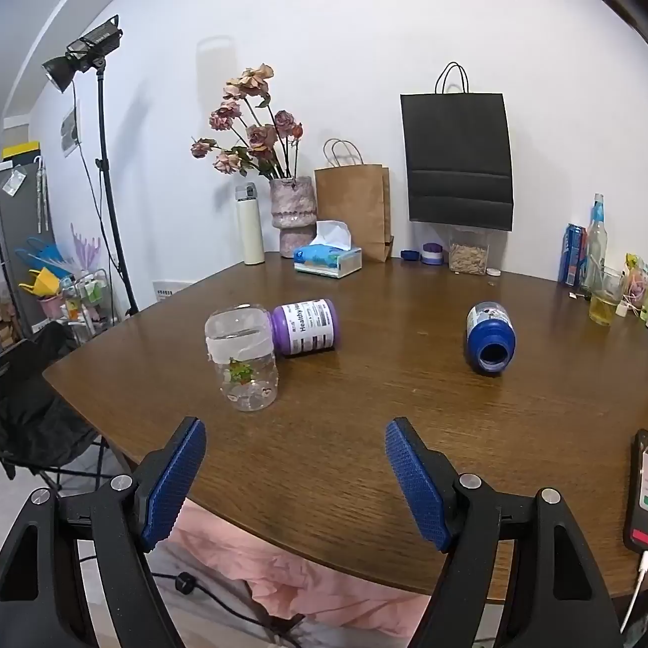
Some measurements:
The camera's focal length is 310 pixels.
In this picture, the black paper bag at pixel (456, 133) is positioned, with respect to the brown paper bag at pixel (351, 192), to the right.
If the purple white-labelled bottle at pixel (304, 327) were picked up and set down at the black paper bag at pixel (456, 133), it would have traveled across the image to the right.
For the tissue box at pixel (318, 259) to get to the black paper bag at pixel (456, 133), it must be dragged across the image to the right.
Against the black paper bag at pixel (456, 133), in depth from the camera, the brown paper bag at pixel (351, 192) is farther.
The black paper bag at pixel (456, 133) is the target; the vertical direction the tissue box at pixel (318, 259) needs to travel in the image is up.
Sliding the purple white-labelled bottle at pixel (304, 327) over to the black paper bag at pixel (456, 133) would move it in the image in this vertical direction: up.
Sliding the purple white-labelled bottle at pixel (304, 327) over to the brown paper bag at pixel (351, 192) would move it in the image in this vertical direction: up.
